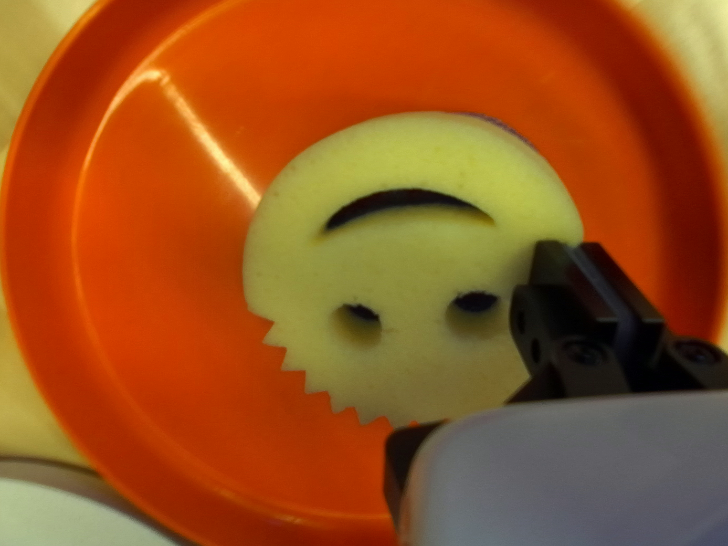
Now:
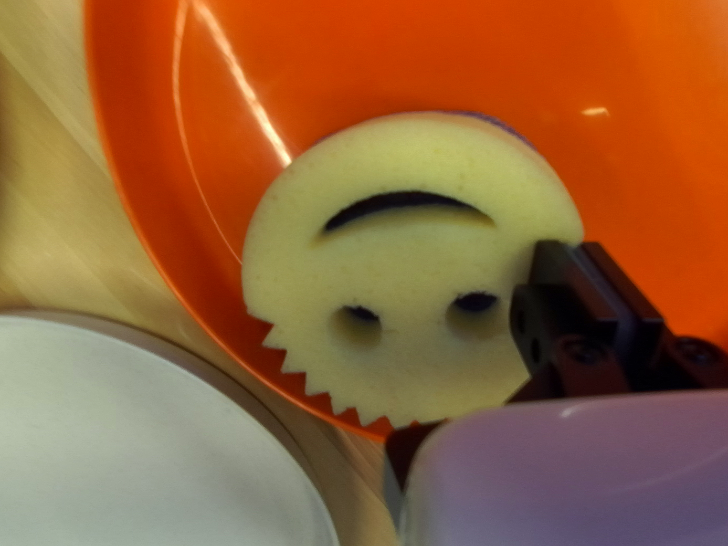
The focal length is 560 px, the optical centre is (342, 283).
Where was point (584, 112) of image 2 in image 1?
hidden
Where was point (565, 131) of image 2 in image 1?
hidden
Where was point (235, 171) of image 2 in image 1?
[148, 346]
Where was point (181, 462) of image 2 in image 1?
out of view
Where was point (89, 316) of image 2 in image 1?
[42, 463]
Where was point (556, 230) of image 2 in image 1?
moved
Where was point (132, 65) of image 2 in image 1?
[49, 283]
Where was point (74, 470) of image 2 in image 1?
out of view
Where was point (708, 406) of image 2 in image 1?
on the gripper
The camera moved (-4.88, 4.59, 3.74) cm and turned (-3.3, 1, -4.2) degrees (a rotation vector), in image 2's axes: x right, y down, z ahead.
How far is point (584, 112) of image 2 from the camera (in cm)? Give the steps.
Same point in image 1: hidden, so can't triangulate
Depth ≈ 17.6 cm
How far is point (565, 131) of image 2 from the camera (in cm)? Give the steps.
Same point in image 1: hidden, so can't triangulate
Depth ≈ 17.9 cm
